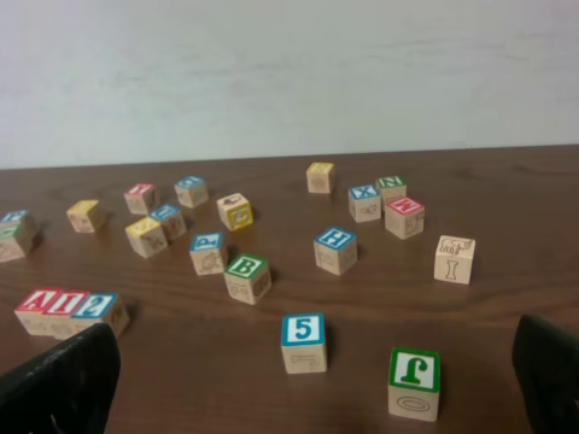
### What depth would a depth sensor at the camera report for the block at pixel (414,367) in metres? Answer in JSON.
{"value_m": 0.24}

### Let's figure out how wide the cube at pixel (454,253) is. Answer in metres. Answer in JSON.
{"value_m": 0.03}

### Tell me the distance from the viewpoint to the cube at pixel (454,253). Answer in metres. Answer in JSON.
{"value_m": 0.33}

